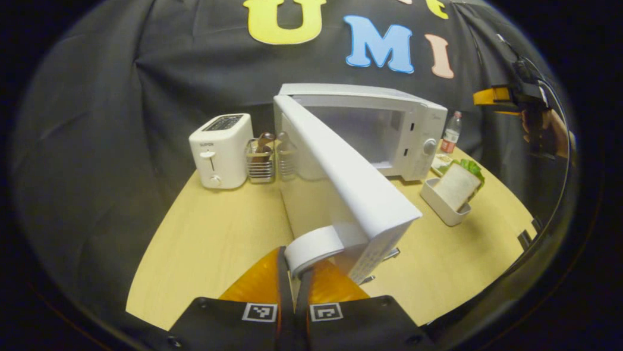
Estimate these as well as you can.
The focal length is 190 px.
The white toaster at column 220, row 149 appears at a camera distance of 39.5 cm.
The camera is separated from the point at column 361, row 231 by 9.0 cm.
The real-world distance between the white microwave at column 380, row 127 and the white toaster at column 220, row 149 is approximately 46.9 cm.
The real-world distance between the point at column 219, row 276 and the point at column 191, row 46 is approximately 84.3 cm.
The nearer to the camera, of the point at column 155, row 62 and the point at column 355, row 299, is the point at column 355, row 299.
Of the white microwave at column 380, row 127 and the point at column 219, row 276, the more distant from the viewpoint is the white microwave at column 380, row 127.
Seen from the camera, the point at column 191, row 46 lies further off than the point at column 367, row 236 by about 36.9 cm.
The Euclidean distance from the point at column 192, row 131 to the point at column 361, row 231 measures 79.7 cm.
